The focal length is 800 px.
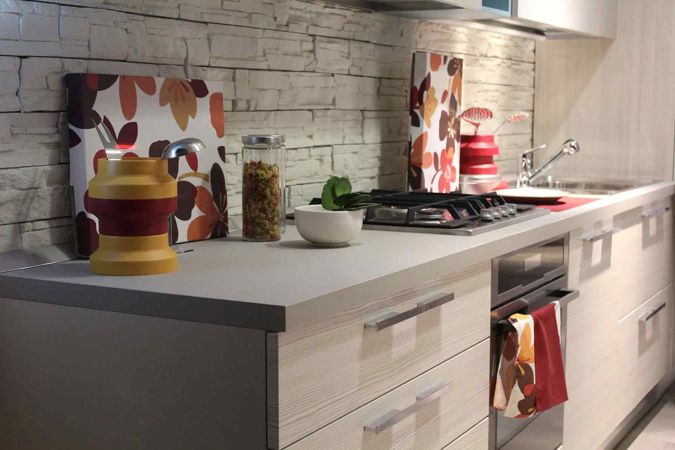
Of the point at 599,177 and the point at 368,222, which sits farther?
the point at 599,177

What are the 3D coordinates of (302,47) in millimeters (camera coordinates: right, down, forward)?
(-104, -529, 2395)

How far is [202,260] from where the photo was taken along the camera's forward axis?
1682 millimetres

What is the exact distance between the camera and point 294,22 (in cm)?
236

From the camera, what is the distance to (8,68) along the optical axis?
5.12 feet

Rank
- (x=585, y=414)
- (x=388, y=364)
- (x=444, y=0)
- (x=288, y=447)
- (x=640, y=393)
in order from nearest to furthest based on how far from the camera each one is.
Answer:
(x=288, y=447) < (x=388, y=364) < (x=444, y=0) < (x=585, y=414) < (x=640, y=393)

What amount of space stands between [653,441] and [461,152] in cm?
140

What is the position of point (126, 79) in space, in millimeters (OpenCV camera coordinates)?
(-464, -322, 1771)

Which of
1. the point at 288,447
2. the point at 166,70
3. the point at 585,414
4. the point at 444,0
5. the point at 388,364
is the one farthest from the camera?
the point at 585,414

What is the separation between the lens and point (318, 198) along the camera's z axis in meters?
2.25

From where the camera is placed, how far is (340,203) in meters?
1.91

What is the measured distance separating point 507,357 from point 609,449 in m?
1.40

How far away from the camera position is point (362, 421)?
1480mm

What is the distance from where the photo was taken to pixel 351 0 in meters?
2.57

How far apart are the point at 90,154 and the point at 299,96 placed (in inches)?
33.7

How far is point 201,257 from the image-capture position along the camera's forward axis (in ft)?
5.69

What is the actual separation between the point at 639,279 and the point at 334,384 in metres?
2.20

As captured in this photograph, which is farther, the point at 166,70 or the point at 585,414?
the point at 585,414

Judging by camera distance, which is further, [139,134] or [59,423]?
[139,134]

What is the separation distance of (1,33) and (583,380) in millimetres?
2051

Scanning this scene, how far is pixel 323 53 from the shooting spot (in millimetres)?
2485

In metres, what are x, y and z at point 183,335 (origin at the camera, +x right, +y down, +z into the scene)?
(-0.25, 0.18, 1.32)

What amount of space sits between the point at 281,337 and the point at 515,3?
1976mm
